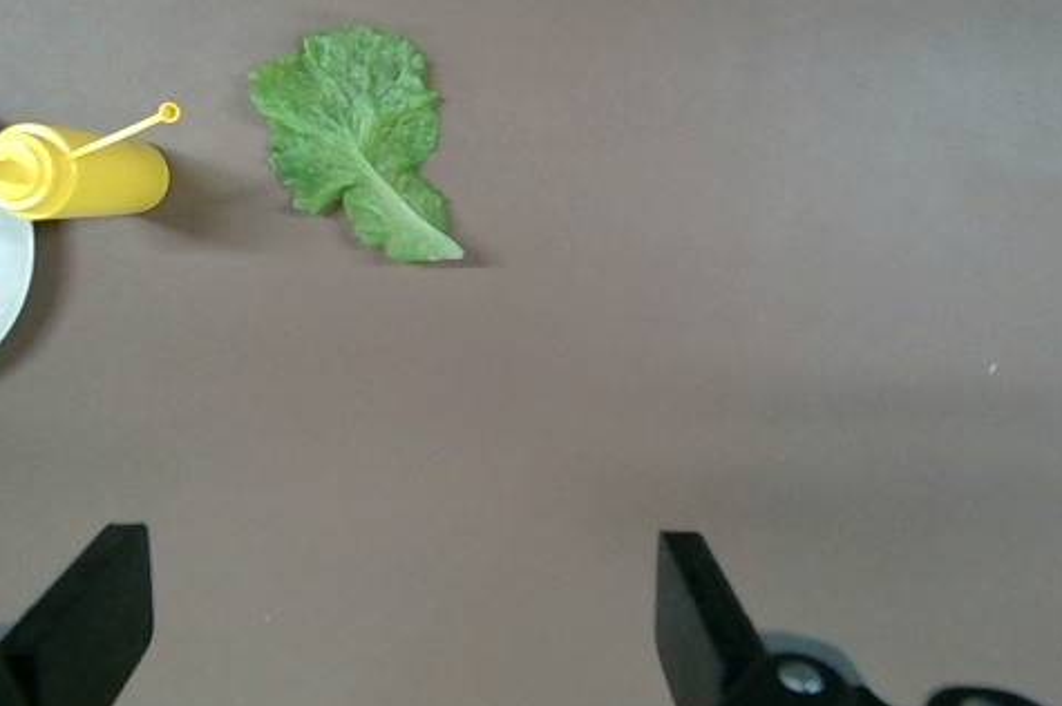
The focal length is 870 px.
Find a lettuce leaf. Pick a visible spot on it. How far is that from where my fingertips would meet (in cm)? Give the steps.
Where the fingertips would meet: at (411, 550), depth ≈ 16.4 cm
Lettuce leaf: at (354, 139), depth ≈ 54.1 cm
Ahead = object depth - fingertip depth = 54.1 - 16.4 = 37.7 cm
Right of the fingertips ≈ -6.0 cm
Down from the fingertips ≈ -12.0 cm
Distance = √(ahead² + right² + down²) = √(37.7² + (-6.0)² + (-12.0)²) = 40.0 cm
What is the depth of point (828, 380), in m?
0.568
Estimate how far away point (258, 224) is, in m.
0.564
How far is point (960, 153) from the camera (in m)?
0.560
